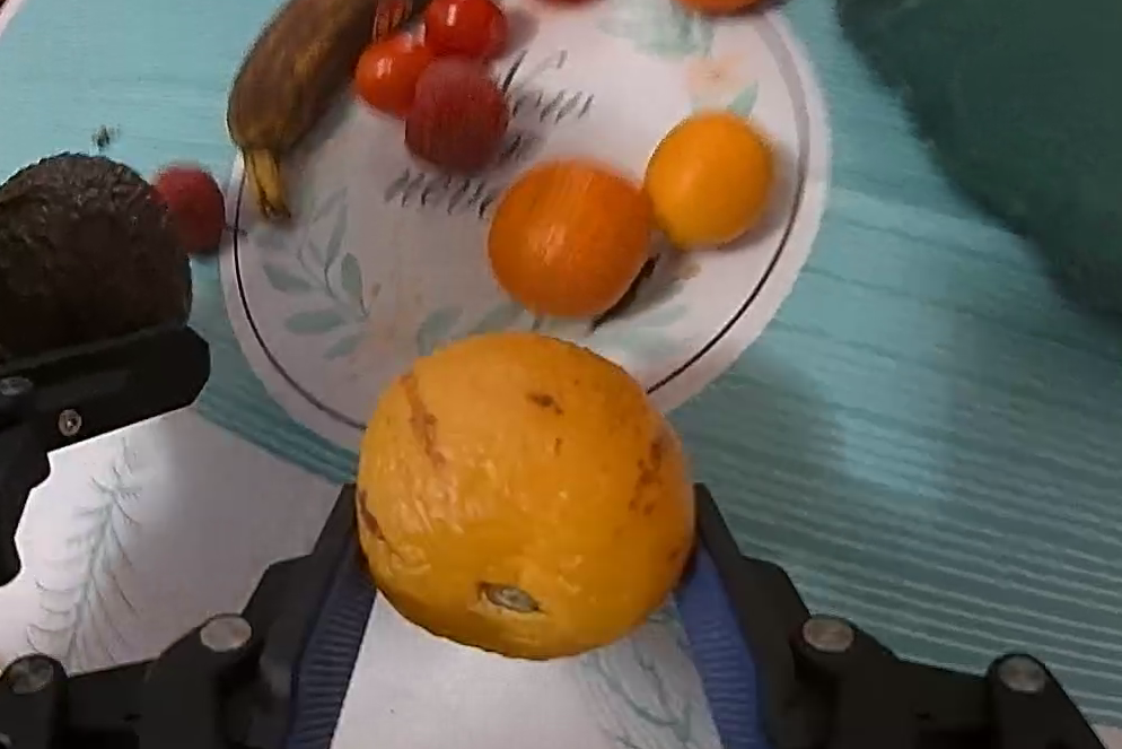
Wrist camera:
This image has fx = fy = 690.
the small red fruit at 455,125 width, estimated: 0.03 meters.
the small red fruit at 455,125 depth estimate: 0.19 meters.
